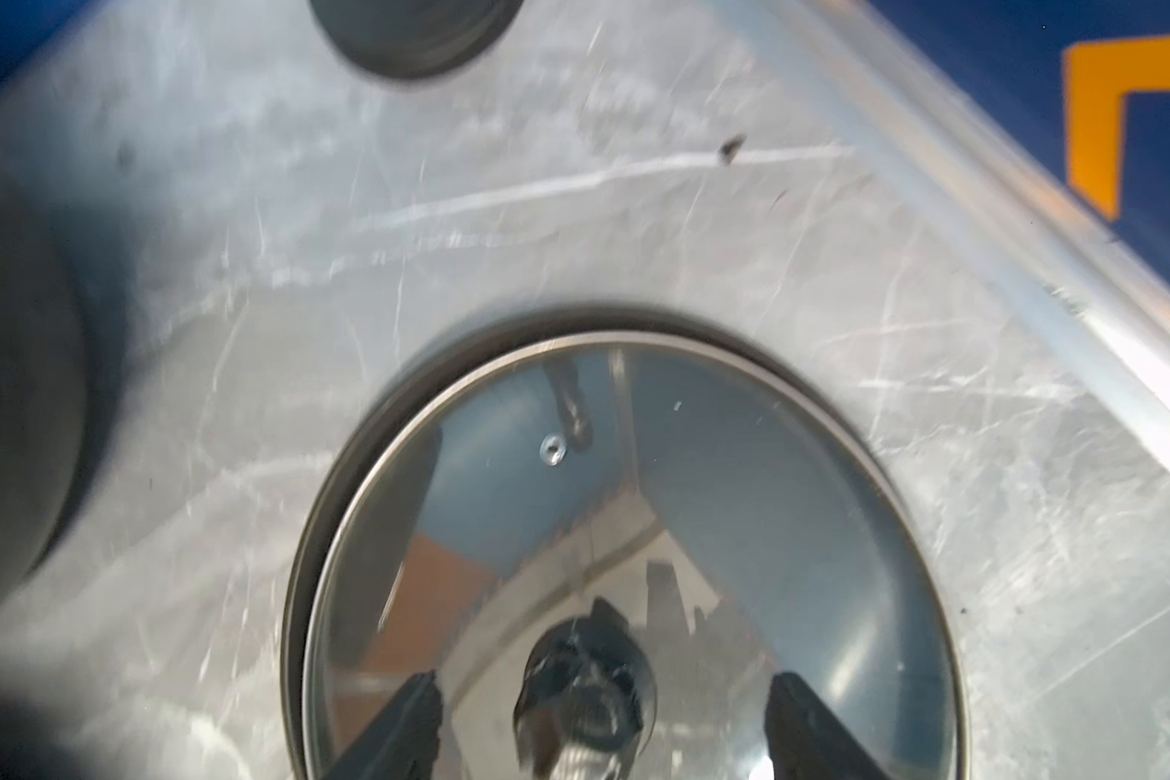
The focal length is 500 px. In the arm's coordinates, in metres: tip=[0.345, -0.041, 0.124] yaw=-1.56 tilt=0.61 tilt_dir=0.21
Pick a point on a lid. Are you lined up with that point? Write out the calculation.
Lid: pixel (621, 534)
Spot straight below the gripper: (643, 590)
Gap right in the image ~ -0.009 m
Gap up in the image ~ 0.021 m
Image right, in the arm's axes = (cos(yaw), sin(yaw)) = (cos(-1.56), sin(-1.56)) = (0.011, -1.000)
Image up, in the arm's axes = (-sin(yaw), cos(yaw)) = (1.000, 0.011)
Move = gap right * image right + gap up * image up = -0.009 * (0.011, -1.000) + 0.021 * (1.000, 0.011) = (0.021, 0.009) m
Goal = tip + move = (0.345, -0.041) + (0.021, 0.009) = (0.366, -0.032) m
Length of the move = sqrt(0.021**2 + 0.009**2) = 0.023 m
Lined up (within 0.02 m)? 0.023 >= 0.02, so no
